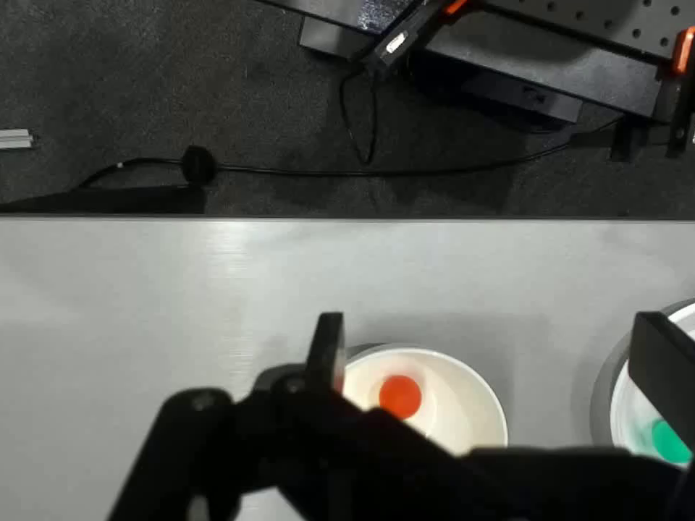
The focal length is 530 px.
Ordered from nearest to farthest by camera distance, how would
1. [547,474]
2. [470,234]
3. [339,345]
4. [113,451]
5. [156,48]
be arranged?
[547,474], [339,345], [470,234], [113,451], [156,48]

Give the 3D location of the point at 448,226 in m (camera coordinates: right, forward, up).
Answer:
(0.095, 0.492, 0.032)

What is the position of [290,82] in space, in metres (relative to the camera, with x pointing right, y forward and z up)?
(-0.127, 1.214, 0.404)

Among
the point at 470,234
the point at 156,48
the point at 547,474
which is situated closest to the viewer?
the point at 547,474

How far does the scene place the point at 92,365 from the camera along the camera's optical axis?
52.7cm

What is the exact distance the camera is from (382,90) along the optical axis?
1211 mm

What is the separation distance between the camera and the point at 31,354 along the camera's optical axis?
0.53m

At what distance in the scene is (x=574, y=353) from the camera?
1.679ft

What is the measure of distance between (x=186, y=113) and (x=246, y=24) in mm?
239

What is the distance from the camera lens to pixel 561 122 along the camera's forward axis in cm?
117.3

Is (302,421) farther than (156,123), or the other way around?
(156,123)

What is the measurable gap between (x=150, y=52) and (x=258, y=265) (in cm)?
92.0

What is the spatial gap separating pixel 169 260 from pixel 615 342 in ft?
1.43

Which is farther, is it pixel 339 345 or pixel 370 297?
pixel 370 297

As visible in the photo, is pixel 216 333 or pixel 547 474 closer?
pixel 547 474

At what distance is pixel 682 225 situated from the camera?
19.06 inches

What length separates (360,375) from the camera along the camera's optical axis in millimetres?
501

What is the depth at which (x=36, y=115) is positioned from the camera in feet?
4.09

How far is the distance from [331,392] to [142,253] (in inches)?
17.08

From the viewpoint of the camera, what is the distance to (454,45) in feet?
1.49

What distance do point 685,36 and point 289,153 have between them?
3.007 ft

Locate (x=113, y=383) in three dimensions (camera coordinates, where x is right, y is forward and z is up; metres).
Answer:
(-0.225, 0.529, -0.119)

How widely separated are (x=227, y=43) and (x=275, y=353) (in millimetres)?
915
